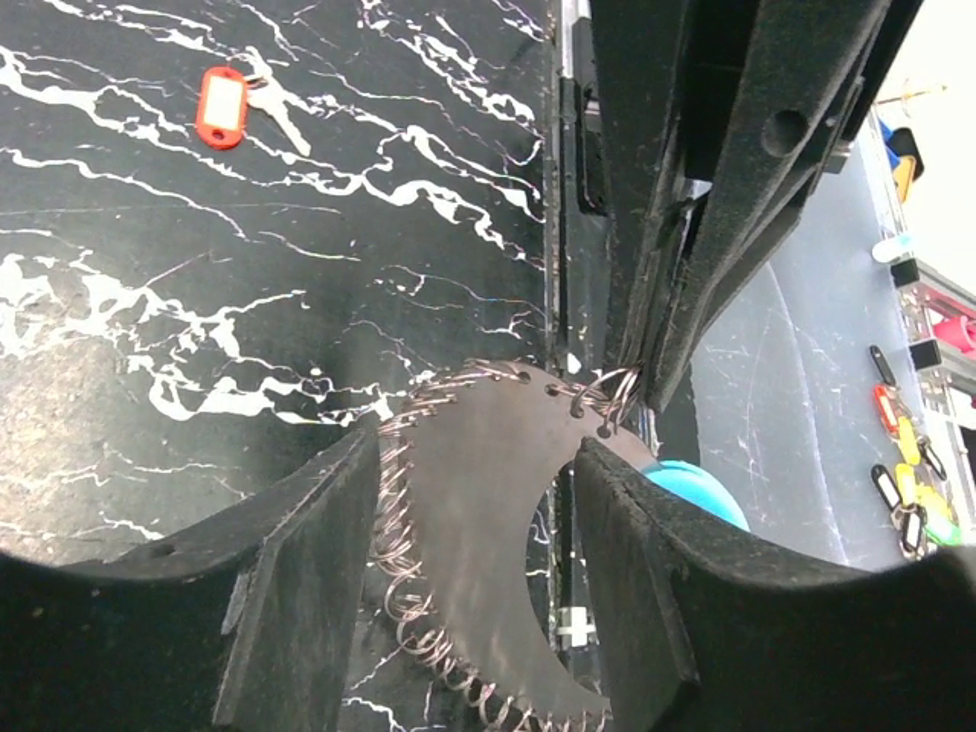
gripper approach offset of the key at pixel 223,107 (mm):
224
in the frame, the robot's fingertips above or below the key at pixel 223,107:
below
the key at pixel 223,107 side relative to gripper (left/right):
left
